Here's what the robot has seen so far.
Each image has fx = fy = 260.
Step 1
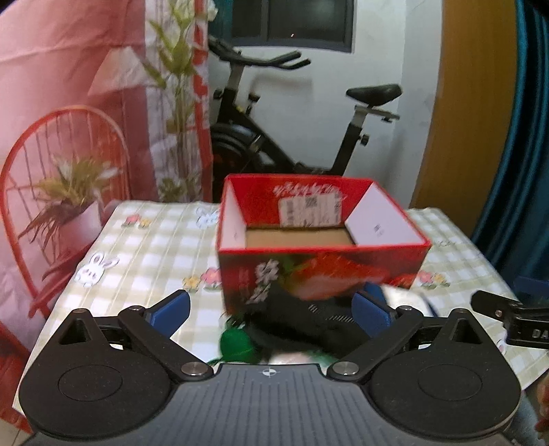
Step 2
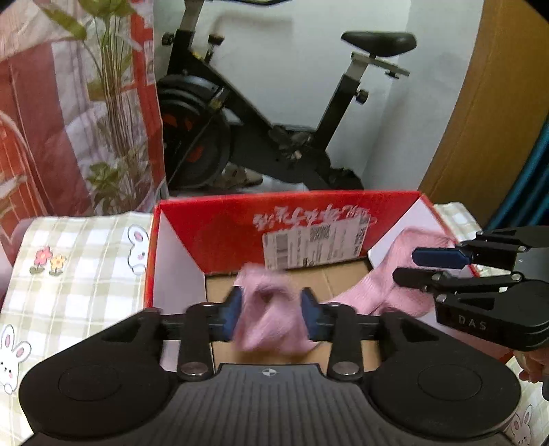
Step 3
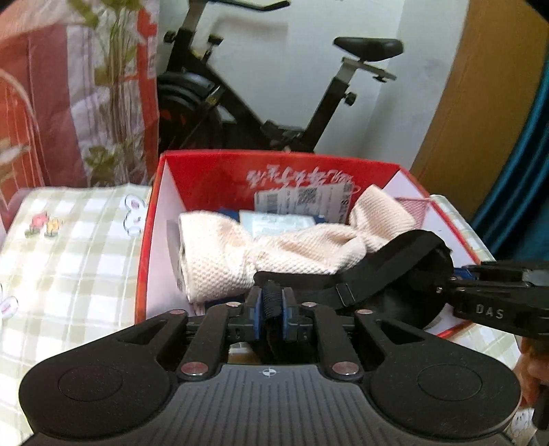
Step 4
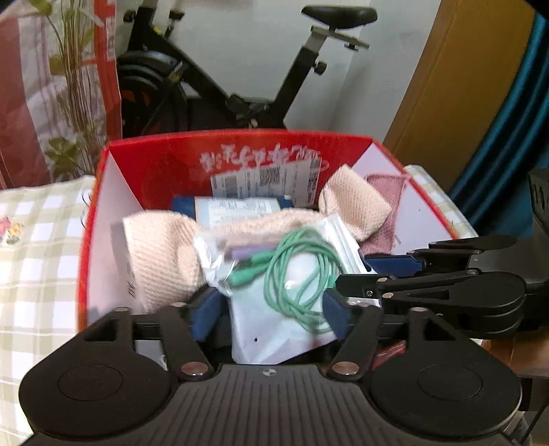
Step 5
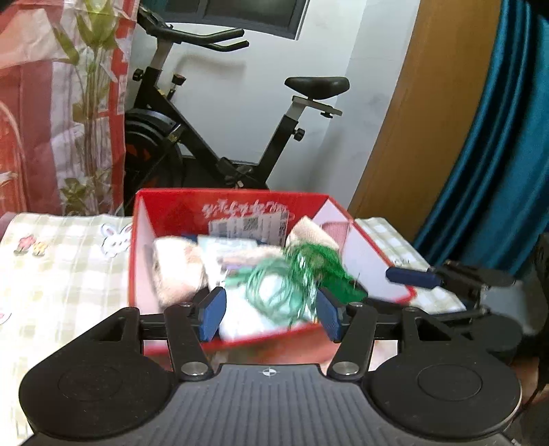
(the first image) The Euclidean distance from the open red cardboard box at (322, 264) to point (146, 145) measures 67 centimeters.
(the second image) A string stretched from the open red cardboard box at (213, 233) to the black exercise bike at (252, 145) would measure 79 centimeters.
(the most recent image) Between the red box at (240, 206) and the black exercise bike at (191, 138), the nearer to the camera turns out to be the red box.
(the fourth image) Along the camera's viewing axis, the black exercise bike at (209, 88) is 79 centimeters out.
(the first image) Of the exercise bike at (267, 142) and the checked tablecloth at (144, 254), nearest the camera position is the checked tablecloth.
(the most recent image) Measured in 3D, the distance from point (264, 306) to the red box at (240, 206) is 16 centimeters.
